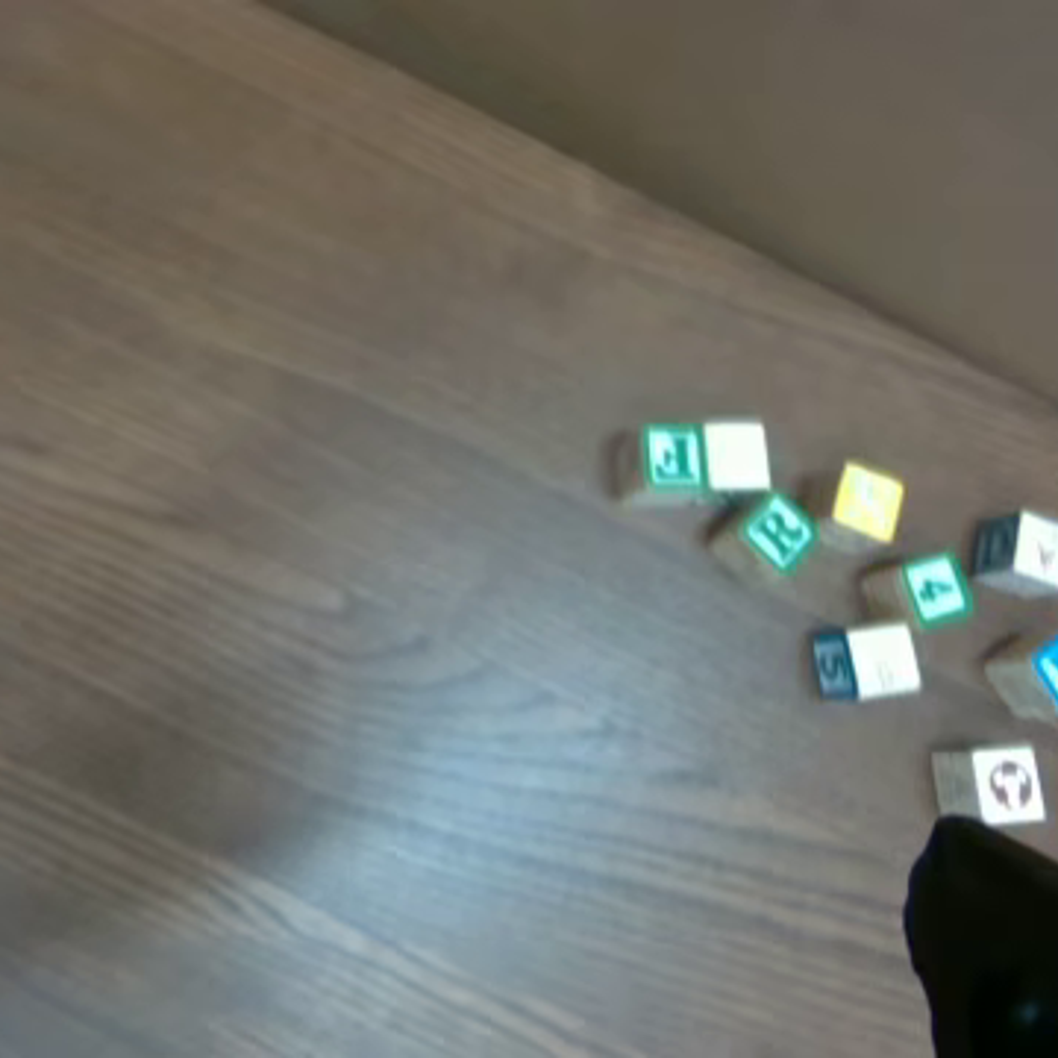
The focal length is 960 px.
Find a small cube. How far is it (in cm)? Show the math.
Location: (1027, 548)
Endpoints: (1027, 512), (1027, 595)
Apparent span = 595 - 512 = 83 px
Actual span ≈ 3.9 cm
Depth = focal length × actual span / apparent span = 960 × 3.9 / 83 = 45.1 cm
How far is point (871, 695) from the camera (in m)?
0.420
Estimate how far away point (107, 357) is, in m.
0.432
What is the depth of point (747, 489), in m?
0.434
